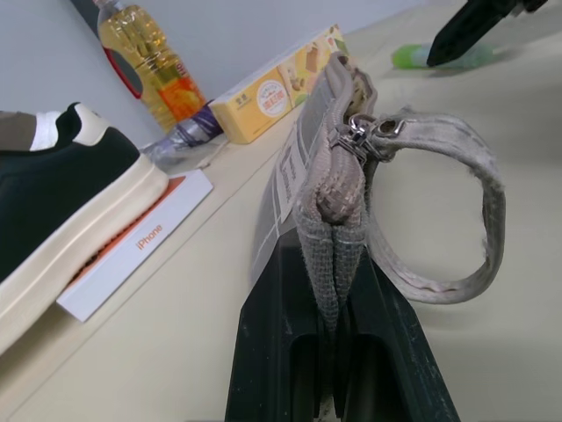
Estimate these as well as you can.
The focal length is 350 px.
> Where along the depth axis is the spot at pixel (x=58, y=219), counting from the camera? In cm, please. Leave out the unit.
28.1
> For my depth test, please say which of the spot at pixel (x=117, y=61) and the spot at pixel (x=461, y=138) is the farther object.
spot at pixel (x=117, y=61)
> how far apart the spot at pixel (x=117, y=61) and the spot at pixel (x=335, y=170)
In cm, please. Leave out the unit.
60.9
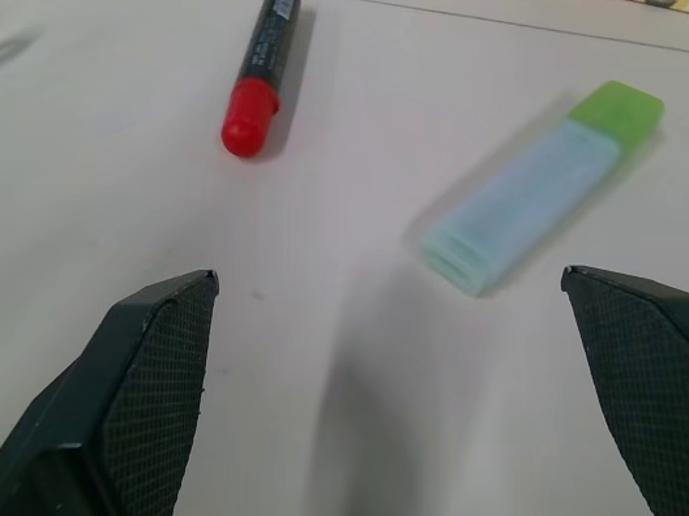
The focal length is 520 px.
> Where along the depth axis is the spot at pixel (x=469, y=184), counting from the camera? In cm, please. Leave out the unit.
18.5
> For my depth test, please say which of the spot at pixel (x=587, y=124) and the spot at pixel (x=174, y=291) is the farther object.
spot at pixel (x=587, y=124)
> how far apart the spot at pixel (x=469, y=184) and the spot at pixel (x=294, y=409)
In cm, please. Leave out the unit.
10.3
